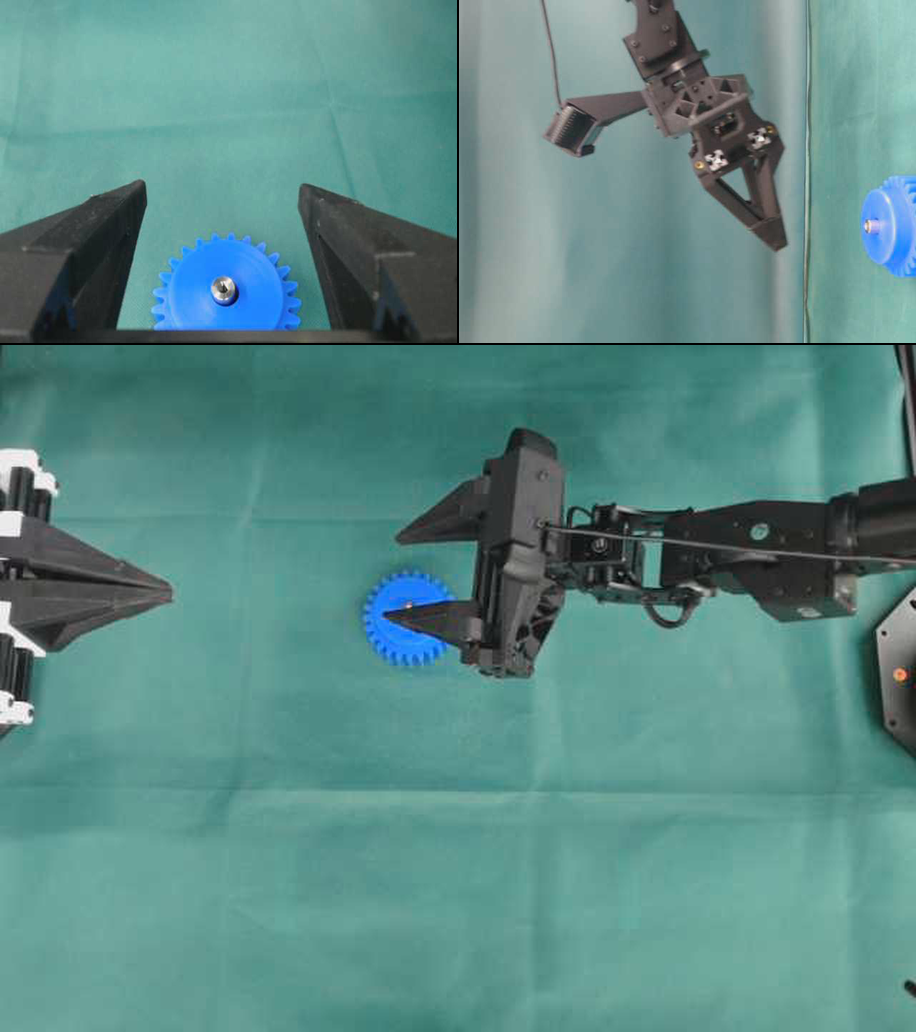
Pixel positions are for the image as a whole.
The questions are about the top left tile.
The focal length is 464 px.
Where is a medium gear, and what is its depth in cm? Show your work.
Position in the image: (189, 293)
Edges: (163, 281), (295, 281)
Apparent size = 295 - 163 = 132 px
True size ~ 7.1 cm
Depth = focal length * true size / apparent size = 464 * 7.1 / 132 = 25.0 cm
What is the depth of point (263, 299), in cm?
23.4
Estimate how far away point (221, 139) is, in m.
0.335
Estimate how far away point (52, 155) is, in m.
0.329
